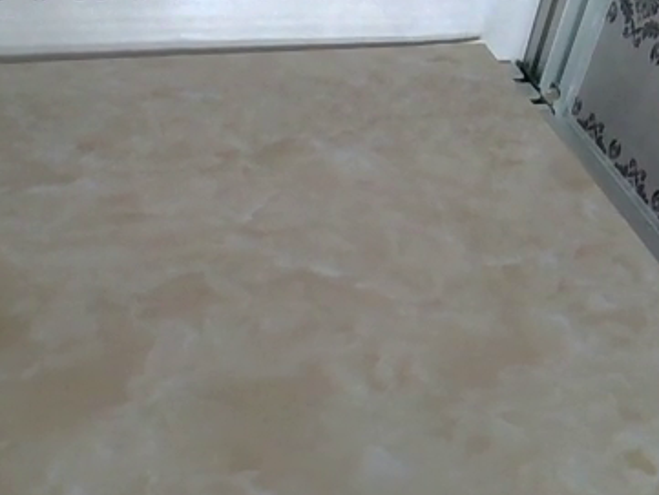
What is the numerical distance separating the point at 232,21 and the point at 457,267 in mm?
248

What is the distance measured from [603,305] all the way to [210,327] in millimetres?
193

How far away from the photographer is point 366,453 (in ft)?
0.929

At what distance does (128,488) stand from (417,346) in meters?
0.136

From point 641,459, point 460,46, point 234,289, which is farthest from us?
point 460,46

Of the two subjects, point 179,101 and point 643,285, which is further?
point 179,101

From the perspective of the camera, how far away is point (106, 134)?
0.420 metres

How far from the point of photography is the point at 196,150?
0.417 meters

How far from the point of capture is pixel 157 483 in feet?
0.879

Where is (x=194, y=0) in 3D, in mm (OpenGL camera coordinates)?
(-89, 162, -482)

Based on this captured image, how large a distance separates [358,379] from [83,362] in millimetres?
116

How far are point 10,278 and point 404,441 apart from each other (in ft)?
0.636

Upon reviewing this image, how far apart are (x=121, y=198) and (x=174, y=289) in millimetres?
72

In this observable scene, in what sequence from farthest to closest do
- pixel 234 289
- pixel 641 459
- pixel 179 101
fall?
pixel 179 101 → pixel 234 289 → pixel 641 459

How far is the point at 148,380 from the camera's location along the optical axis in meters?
0.300

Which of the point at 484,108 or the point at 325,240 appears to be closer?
the point at 325,240

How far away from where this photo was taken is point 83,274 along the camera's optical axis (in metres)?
0.341

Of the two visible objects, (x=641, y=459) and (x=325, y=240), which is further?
(x=325, y=240)

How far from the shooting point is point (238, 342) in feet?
1.047

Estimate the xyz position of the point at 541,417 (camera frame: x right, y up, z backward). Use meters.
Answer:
(0.091, -0.073, -0.302)

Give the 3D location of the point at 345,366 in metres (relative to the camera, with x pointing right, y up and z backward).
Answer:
(0.007, -0.052, -0.314)

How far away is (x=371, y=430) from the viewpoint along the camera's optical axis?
0.955 ft

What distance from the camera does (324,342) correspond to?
323 millimetres
